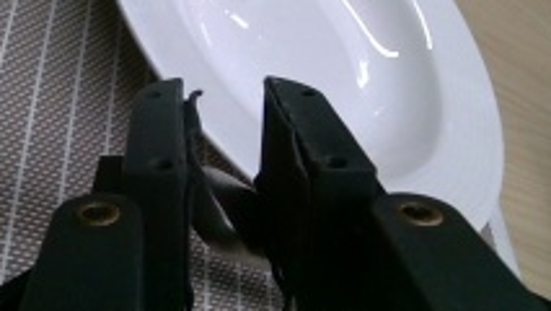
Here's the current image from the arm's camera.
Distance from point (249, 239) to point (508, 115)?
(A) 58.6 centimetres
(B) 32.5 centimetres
(B) 32.5 centimetres
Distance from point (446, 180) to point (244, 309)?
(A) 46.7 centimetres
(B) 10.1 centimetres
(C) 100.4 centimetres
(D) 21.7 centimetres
(B) 10.1 centimetres
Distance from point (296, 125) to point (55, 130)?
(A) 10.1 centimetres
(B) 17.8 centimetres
(A) 10.1 centimetres
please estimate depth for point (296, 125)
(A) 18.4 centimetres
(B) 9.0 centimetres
(B) 9.0 centimetres
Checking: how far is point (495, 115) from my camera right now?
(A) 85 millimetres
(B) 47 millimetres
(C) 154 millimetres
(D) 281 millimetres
(D) 281 millimetres
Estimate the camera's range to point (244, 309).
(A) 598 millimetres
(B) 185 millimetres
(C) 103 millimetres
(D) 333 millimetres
(B) 185 millimetres
